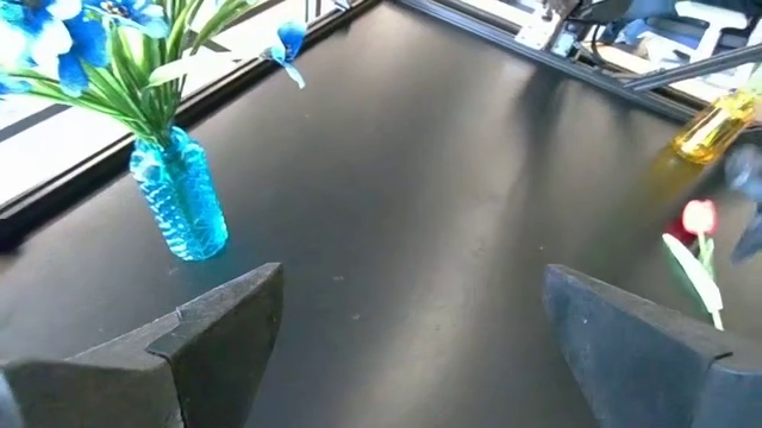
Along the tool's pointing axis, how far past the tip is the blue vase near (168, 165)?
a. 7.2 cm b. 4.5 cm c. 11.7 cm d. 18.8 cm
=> d
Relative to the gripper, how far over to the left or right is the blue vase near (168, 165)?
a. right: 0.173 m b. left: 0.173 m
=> b
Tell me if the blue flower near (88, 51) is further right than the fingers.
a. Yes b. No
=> b
